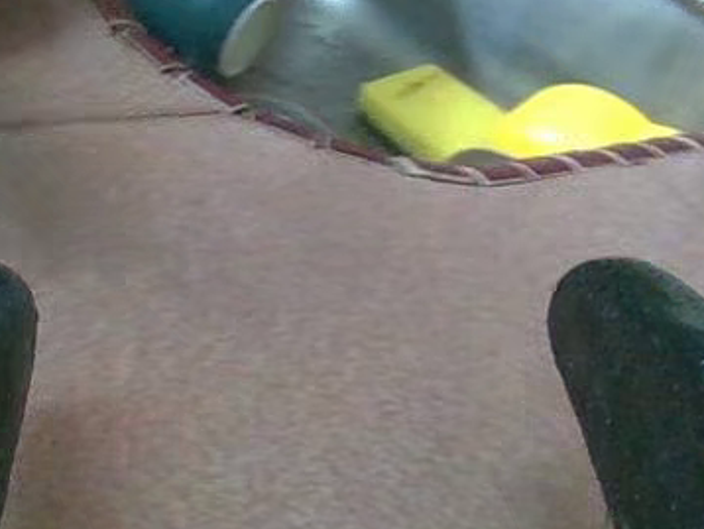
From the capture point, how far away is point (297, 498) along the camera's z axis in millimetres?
121

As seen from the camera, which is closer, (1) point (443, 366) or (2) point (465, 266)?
(1) point (443, 366)

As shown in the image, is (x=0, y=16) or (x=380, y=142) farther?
(x=380, y=142)

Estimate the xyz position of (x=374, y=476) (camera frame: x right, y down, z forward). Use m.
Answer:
(0.003, 0.034, 0.129)

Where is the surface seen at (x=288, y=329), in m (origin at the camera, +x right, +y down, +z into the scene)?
(-0.012, 0.012, 0.144)

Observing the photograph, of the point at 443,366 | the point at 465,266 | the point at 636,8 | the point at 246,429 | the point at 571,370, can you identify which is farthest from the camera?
the point at 636,8

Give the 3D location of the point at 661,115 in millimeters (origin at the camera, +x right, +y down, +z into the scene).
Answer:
(150, -74, 412)

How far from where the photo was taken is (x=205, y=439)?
12.2cm

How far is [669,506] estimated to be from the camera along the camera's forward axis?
0.267 feet

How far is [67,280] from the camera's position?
134 millimetres

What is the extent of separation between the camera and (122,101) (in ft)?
0.580

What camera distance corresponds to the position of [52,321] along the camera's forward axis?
127mm

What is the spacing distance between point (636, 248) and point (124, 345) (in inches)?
5.21

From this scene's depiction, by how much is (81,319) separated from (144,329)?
0.035 feet

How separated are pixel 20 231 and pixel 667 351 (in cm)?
10.8

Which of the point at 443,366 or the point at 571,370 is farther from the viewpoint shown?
the point at 443,366

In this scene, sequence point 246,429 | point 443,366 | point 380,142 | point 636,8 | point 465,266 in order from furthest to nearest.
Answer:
1. point 380,142
2. point 636,8
3. point 465,266
4. point 443,366
5. point 246,429

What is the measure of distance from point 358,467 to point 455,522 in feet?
0.056

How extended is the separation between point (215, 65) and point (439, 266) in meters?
0.309

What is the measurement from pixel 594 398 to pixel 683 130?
339mm

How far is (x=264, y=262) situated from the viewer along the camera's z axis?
0.154 meters

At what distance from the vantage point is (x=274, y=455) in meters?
0.125

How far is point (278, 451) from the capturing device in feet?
0.411
